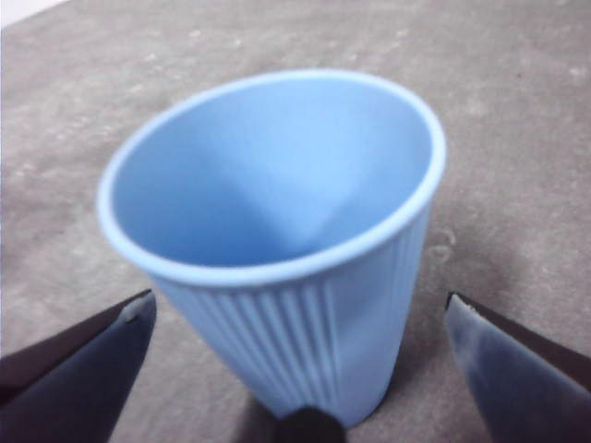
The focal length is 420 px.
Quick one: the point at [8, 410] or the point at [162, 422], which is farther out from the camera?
the point at [162, 422]

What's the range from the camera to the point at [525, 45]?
13.9 inches

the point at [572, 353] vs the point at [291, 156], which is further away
the point at [291, 156]

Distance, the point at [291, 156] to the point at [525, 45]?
12.2 inches

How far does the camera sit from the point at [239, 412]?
6.4 inches

